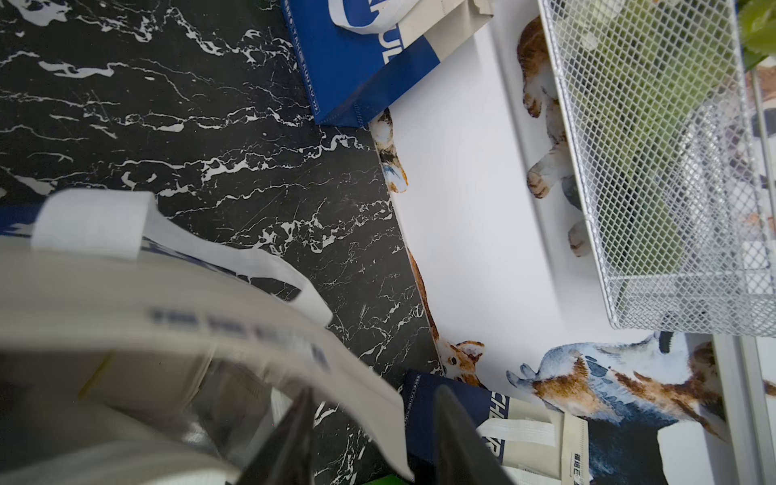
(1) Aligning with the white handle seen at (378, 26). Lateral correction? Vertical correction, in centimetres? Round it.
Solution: 0 to the left, then 16 up
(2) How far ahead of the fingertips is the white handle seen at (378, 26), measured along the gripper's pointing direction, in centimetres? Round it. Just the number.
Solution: 34
